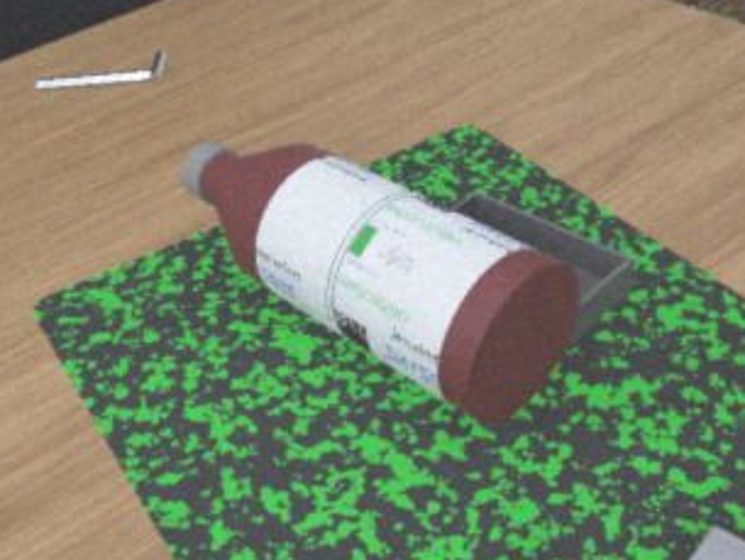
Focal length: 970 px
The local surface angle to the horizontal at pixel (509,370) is 90°.
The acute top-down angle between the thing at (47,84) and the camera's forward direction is 88°.
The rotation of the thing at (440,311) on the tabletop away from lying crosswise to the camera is 45°.
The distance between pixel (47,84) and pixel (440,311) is 411 mm.
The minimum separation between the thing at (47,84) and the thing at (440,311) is 179 mm.
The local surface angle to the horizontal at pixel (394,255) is 31°.
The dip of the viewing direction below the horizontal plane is 39°.
